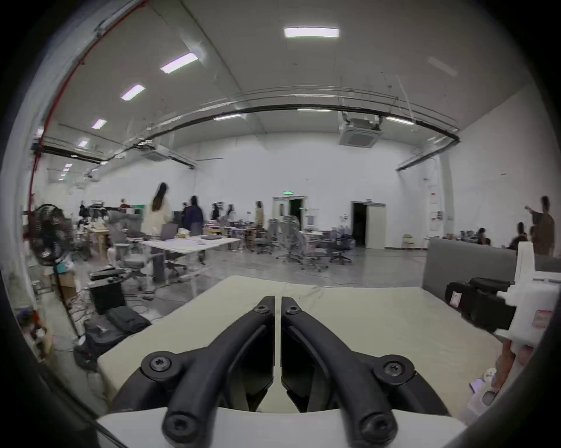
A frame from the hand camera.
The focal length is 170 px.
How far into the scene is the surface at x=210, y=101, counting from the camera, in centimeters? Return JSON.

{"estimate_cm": 422.1}

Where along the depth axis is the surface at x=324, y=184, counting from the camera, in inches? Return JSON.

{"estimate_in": 272.8}

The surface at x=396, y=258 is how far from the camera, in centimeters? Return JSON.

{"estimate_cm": 479.4}

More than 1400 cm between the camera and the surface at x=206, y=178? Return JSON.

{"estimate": false}

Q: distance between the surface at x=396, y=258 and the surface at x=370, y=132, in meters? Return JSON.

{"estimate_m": 4.162}

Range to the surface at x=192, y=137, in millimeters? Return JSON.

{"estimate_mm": 7287}

